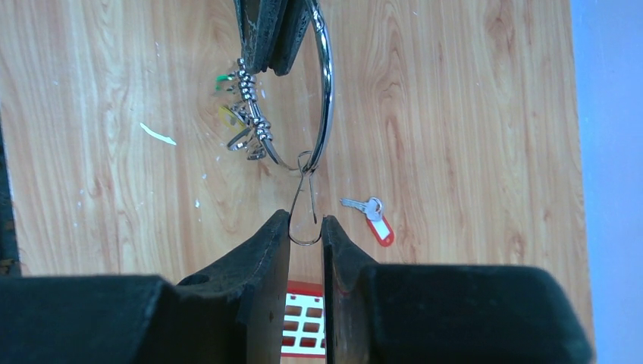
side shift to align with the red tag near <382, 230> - 79mm right.
